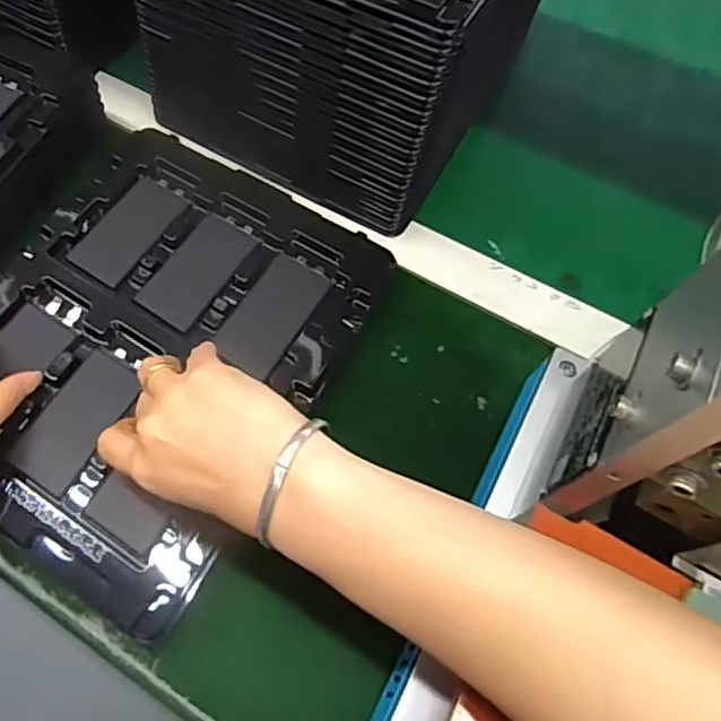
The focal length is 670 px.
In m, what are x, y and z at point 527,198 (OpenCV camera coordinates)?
(0.127, -0.127, 0.532)

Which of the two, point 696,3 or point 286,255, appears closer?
point 286,255

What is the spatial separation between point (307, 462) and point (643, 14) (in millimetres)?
573

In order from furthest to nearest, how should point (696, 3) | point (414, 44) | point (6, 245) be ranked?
point (696, 3) → point (6, 245) → point (414, 44)

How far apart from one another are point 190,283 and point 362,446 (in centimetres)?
15.1

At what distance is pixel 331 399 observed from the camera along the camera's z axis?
1.393 ft

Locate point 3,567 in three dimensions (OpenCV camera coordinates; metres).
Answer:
(-0.201, 0.116, 0.370)

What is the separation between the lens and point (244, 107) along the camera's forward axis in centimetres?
43.7

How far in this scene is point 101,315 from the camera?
0.412m

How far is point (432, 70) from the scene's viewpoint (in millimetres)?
359

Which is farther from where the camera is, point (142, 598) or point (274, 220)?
point (274, 220)

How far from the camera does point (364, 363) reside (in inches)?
17.47

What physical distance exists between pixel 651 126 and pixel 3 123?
0.511 meters

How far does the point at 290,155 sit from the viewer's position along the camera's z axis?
0.463 m

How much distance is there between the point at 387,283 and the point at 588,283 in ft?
0.481

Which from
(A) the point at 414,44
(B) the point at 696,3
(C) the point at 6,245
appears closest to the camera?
(A) the point at 414,44

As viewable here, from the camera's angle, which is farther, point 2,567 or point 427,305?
point 427,305

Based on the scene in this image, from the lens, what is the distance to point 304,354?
0.419m

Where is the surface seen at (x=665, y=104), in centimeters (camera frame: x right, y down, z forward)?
(25.4, -21.9, 58.7)

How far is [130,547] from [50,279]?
179 millimetres

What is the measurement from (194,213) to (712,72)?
46.7 centimetres

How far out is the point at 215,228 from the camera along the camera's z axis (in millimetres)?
448

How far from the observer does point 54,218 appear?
16.78 inches
